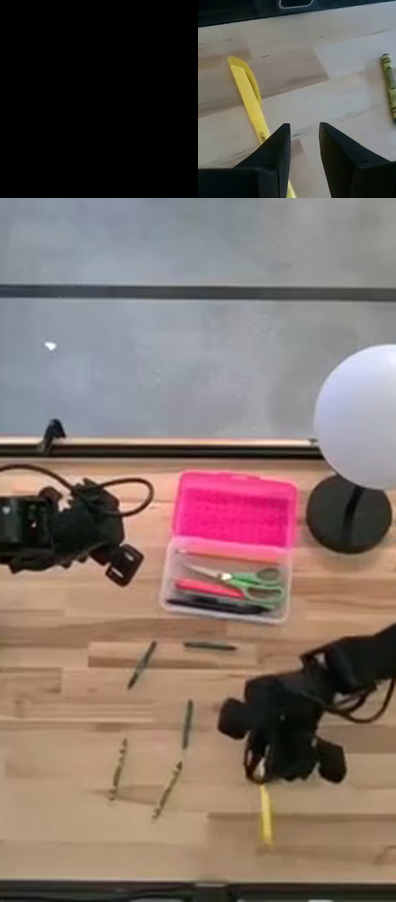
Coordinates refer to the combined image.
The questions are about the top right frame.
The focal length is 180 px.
1. Relative to my gripper, is the crayons at column 392, row 88 on the left or the right?
right
2. Still short of the crayons at column 392, row 88 after the jaws advance 7 in straight ahead? Return a boolean.
false
